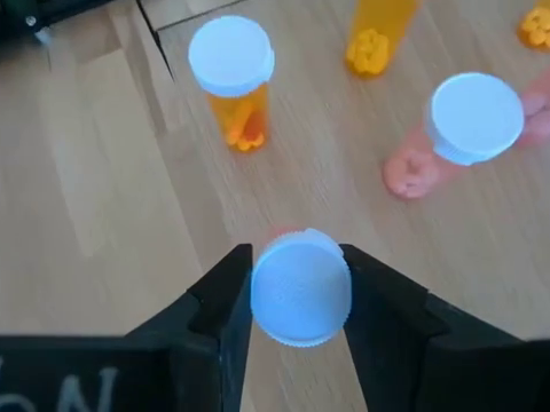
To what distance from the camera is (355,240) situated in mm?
159

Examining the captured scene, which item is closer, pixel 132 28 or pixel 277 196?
pixel 277 196

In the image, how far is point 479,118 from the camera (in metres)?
0.10

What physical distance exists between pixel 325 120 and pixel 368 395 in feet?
0.40

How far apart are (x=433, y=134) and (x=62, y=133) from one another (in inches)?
13.38

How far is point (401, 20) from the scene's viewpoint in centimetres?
15.2

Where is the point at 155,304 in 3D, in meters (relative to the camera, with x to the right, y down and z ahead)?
(-0.098, 0.081, 0.296)

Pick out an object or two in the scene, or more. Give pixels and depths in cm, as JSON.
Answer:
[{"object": "pink bottle", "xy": [300, 286], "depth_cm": 8.7}, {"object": "orange bottle", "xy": [230, 64], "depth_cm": 11.3}]

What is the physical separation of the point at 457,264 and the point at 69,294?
290 mm

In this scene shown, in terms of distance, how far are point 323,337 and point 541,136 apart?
142 millimetres

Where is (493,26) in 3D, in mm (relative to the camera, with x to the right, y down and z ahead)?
(105, -86, 180)

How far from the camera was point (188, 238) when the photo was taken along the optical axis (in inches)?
12.15

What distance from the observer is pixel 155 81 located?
1.142 feet

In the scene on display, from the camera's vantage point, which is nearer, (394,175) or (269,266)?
(269,266)

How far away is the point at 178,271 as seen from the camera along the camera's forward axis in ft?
0.99

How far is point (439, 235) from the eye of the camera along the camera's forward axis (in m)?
0.16

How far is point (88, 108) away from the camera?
343 millimetres
